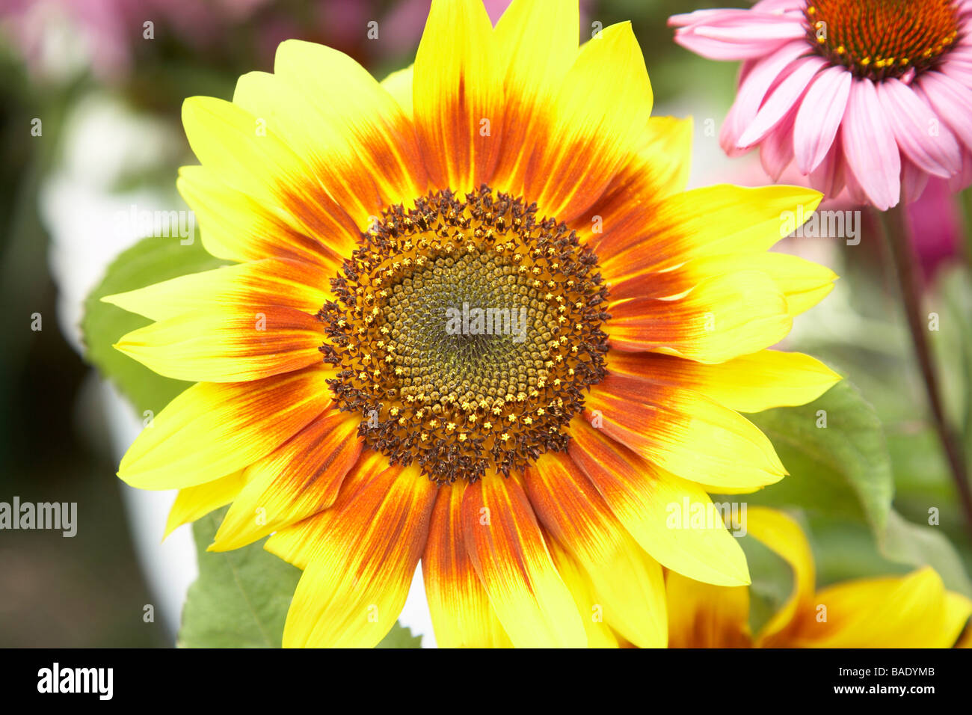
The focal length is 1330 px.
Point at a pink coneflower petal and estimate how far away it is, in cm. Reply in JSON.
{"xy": [735, 32], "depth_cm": 28.8}
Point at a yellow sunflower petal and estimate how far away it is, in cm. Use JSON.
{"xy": [736, 378], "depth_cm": 28.2}
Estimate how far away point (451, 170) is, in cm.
29.5
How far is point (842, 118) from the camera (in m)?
0.282
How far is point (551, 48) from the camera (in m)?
0.283
